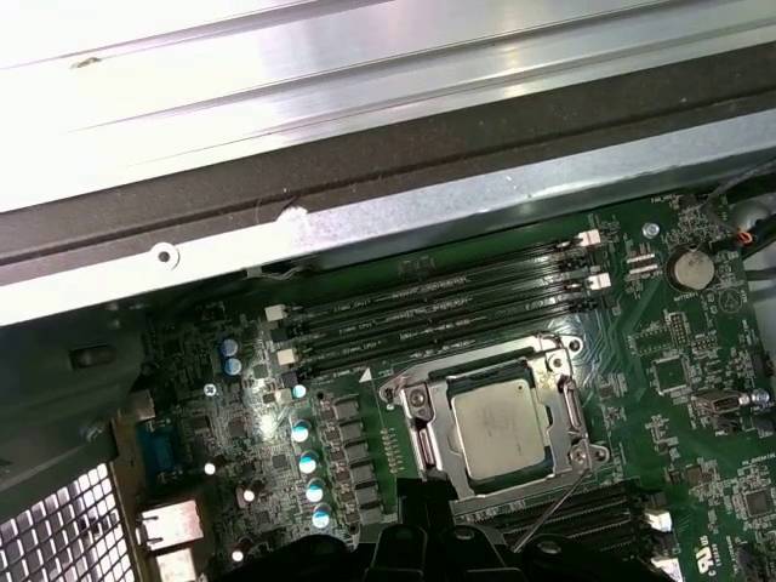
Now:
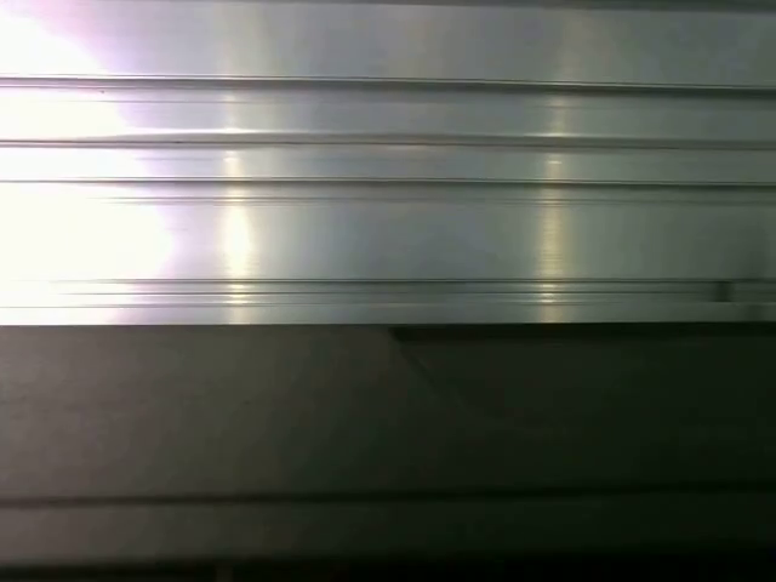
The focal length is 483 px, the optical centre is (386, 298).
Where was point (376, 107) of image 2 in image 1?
[407, 75]
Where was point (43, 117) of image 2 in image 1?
[168, 137]
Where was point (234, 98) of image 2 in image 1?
[304, 92]
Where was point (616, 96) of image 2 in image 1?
[577, 28]
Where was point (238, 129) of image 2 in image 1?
[311, 113]
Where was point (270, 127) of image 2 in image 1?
[334, 107]
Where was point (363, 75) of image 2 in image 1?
[392, 54]
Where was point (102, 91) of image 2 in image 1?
[207, 109]
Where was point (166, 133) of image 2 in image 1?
[259, 129]
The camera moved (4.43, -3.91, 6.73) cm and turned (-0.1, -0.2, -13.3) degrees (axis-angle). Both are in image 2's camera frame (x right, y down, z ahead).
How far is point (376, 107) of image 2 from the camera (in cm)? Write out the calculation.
In image 1: (407, 75)
Lens distortion: small
Without the rotation = (407, 75) rotated by (0.1, 0.2, 13.3) degrees = (460, 85)
Disparity in x = 460 − 376 = 84 px
Pixels from centre = 460 − 386 = 74 px
Depth = (focal length × move right − pixels from centre × move ahead) ÷ disparity = (483 × 4.43 − 74 × 6.73) ÷ 84 = (2139.69 − 498.02) ÷ 84 = 1641.67 ÷ 84 = 19.5 cm
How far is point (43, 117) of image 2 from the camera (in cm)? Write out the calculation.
In image 1: (168, 137)
Lens distortion: small
Without the rotation = (168, 137) rotated by (0.1, 0.2, 13.3) degrees = (213, 91)
Disparity in x = 213 − 43 = 170 px
Pixels from centre = 213 − 386 = -173 px
Depth = (focal length × move right − pixels from centre × move ahead) ÷ disparity = (483 × 4.43 − (-173) × 6.73) ÷ 170 = (2139.69 − (-1164.29)) ÷ 170 = 3303.98 ÷ 170 = 19.4 cm
